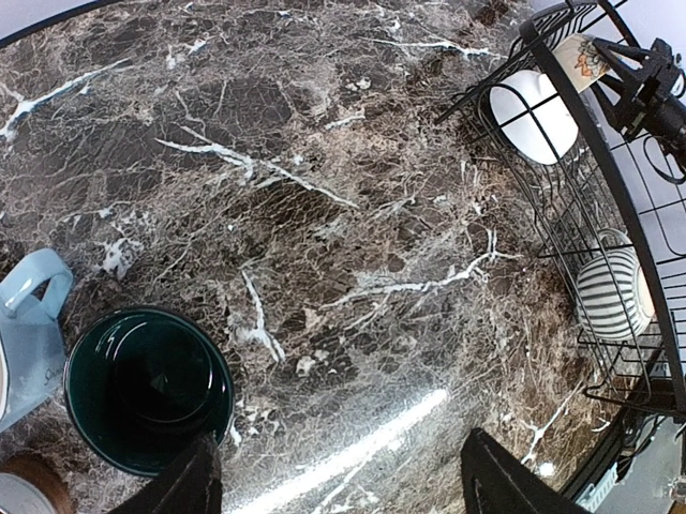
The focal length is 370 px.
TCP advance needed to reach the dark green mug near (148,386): 0.102 m
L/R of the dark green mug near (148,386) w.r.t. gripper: Left
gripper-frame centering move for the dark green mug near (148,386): Left 0.130 m, then down 0.082 m
